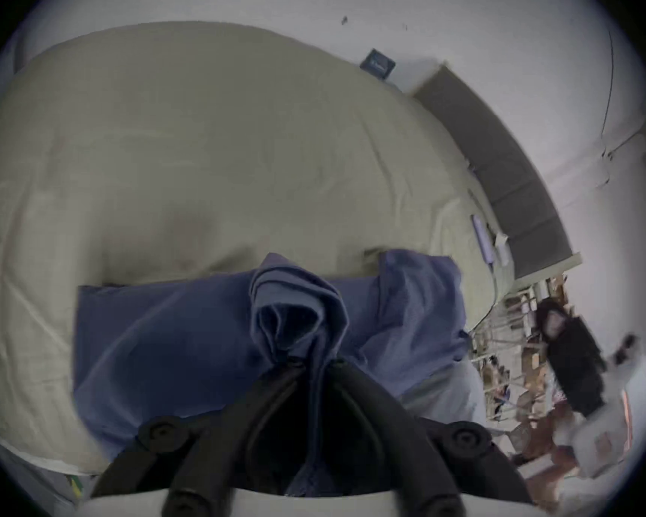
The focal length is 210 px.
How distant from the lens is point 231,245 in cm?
16.6

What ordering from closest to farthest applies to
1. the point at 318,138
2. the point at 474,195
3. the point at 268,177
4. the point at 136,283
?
the point at 136,283, the point at 268,177, the point at 318,138, the point at 474,195

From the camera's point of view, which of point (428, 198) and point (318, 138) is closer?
point (318, 138)

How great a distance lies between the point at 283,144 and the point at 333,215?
0.368ft

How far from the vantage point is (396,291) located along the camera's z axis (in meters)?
0.198

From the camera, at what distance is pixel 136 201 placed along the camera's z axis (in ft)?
0.430

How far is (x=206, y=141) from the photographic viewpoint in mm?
186

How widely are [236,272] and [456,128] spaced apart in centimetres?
112.4

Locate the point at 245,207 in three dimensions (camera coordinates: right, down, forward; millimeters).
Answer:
(-72, -47, 185)

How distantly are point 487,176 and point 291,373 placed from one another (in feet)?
3.336

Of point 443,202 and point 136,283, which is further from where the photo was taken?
point 443,202

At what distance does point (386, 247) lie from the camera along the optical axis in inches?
10.48

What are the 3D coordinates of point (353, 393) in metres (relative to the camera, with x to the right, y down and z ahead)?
(0.011, 0.049, 0.067)

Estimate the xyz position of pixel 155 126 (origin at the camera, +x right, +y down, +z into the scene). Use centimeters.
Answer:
(-18.5, -14.8, 15.7)

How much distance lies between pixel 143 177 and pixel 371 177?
0.297m

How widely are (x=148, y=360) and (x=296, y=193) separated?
0.666 ft

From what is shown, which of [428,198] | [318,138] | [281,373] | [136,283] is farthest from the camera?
[428,198]

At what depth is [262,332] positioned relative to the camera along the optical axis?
0.104 meters

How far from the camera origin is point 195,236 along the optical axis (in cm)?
15.2

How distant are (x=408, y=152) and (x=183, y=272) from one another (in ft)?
1.646

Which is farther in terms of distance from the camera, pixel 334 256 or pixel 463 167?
pixel 463 167

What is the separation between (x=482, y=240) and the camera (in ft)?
1.684

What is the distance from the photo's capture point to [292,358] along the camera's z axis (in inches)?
3.89
